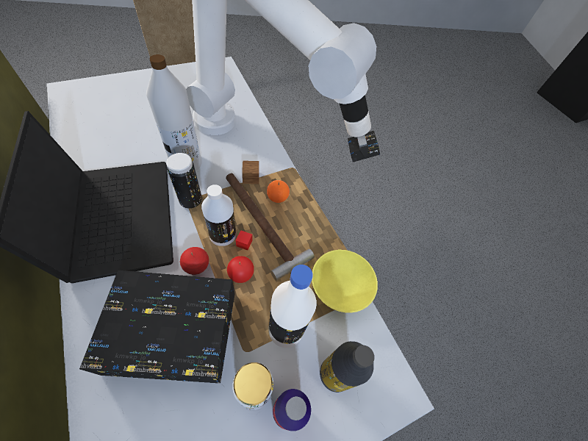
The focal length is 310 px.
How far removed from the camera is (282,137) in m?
2.188

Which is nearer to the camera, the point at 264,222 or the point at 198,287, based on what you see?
the point at 198,287

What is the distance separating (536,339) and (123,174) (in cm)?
197.3

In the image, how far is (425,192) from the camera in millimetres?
2029

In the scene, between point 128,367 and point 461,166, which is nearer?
point 128,367

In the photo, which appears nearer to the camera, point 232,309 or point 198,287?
point 198,287

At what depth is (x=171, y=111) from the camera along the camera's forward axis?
709 mm

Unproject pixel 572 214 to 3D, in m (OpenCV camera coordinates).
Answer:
(1.839, -0.041, 2.050)

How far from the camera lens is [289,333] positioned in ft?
1.802

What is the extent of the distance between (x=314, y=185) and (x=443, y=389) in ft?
4.145

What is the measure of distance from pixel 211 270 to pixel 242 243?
0.096m

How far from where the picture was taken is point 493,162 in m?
2.253

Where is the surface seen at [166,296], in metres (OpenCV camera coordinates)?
(-0.248, 0.148, 0.605)

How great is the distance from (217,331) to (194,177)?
363 millimetres

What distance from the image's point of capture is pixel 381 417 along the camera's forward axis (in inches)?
23.81

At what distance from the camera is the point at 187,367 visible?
0.542 meters

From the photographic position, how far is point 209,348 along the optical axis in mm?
562
